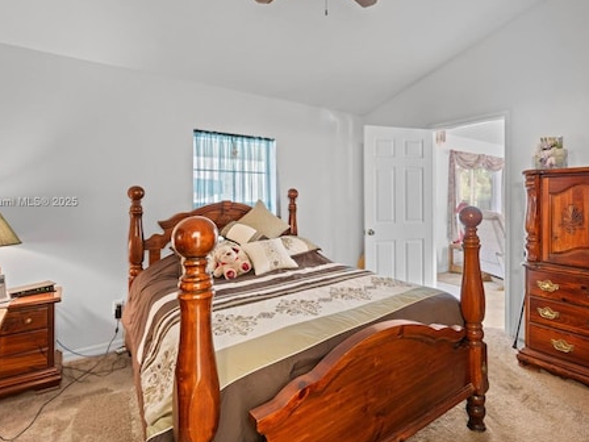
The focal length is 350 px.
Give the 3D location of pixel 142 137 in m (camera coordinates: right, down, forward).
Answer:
(-1.27, -0.72, 3.10)

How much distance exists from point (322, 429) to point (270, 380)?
285 millimetres

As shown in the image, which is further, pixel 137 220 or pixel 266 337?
pixel 137 220

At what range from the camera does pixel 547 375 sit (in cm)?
238

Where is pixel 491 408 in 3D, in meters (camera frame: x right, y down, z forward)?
(1.21, 1.14, 2.08)

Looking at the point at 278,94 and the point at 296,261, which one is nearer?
the point at 296,261

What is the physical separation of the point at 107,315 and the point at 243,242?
1.27 m

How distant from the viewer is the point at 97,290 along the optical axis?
302 centimetres

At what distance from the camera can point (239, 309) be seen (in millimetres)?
1751

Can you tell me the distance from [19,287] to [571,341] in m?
3.82

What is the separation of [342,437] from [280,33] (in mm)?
2759

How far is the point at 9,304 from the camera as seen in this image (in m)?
2.38

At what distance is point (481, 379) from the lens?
1.84 meters

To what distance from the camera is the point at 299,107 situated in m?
3.86

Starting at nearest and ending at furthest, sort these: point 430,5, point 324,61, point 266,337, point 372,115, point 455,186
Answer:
point 266,337 → point 430,5 → point 324,61 → point 372,115 → point 455,186

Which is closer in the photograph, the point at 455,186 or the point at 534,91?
the point at 534,91

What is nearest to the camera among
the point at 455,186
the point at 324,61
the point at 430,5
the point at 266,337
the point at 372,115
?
the point at 266,337

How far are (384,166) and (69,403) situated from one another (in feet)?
10.4

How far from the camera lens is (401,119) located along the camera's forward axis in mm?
4006

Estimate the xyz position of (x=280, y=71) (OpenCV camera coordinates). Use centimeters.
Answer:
(-11, -142, 326)

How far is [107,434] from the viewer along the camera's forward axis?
2.07 metres

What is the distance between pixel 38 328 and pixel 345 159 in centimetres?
320

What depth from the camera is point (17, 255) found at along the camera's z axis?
2743 mm
